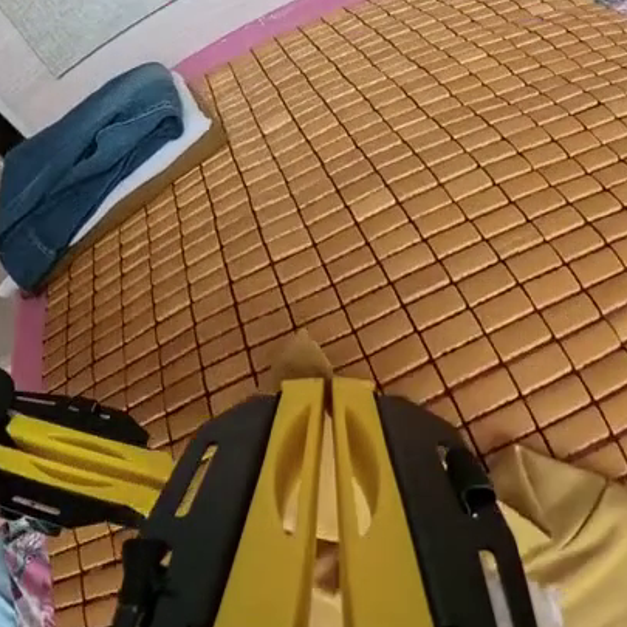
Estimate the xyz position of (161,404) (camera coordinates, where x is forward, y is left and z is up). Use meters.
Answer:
(0.302, 0.112, -0.064)

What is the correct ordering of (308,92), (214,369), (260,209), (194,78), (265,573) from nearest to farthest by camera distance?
(265,573)
(214,369)
(260,209)
(308,92)
(194,78)

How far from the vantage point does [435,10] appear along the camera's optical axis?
478 millimetres

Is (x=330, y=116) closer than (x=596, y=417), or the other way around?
(x=596, y=417)

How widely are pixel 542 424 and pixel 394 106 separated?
0.319 meters

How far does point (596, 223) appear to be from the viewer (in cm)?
26.3

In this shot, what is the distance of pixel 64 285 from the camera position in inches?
17.19

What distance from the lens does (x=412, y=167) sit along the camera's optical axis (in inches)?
13.37

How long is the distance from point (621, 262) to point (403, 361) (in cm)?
16.2

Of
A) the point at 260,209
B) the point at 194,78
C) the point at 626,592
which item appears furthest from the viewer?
the point at 194,78

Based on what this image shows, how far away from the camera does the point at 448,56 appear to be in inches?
16.35

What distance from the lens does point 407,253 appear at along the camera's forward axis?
30.0 cm

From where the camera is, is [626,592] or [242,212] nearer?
[626,592]

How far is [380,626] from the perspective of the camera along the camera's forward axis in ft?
0.176

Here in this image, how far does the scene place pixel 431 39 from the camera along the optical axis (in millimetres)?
442

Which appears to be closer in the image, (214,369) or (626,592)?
(626,592)

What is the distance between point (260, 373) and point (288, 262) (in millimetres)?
92

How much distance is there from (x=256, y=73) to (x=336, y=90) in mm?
149

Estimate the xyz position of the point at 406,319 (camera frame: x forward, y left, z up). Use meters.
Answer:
(0.273, -0.059, -0.003)

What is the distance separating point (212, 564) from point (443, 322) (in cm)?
22.5

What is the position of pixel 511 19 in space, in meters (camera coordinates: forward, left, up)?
(0.428, -0.228, 0.356)

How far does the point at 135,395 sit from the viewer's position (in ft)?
1.041

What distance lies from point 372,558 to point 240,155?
1.386 ft
